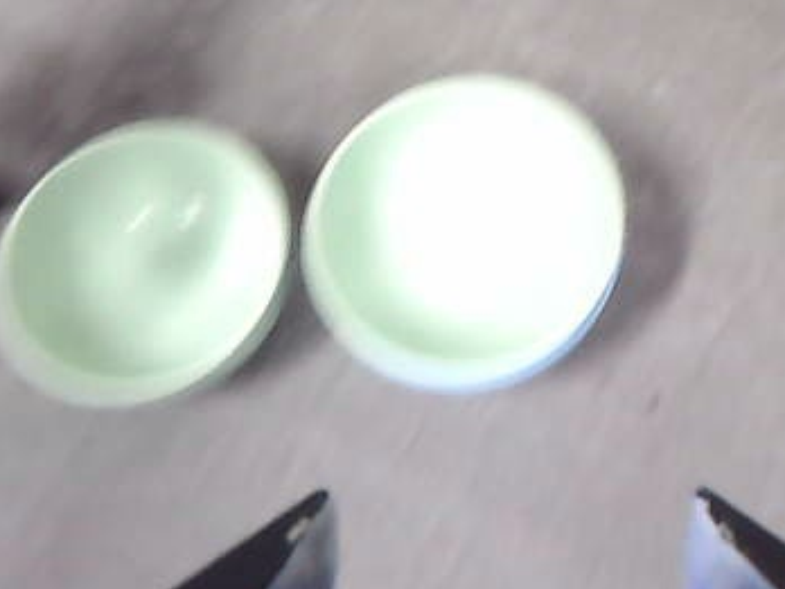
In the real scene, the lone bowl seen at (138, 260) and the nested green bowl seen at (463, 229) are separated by one hundred sixty-seven millimetres, point to point.
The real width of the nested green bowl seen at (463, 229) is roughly one hundred forty-three millimetres.
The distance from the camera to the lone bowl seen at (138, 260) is five hundred eighteen millimetres.
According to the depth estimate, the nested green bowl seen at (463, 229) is five hundred one millimetres from the camera.
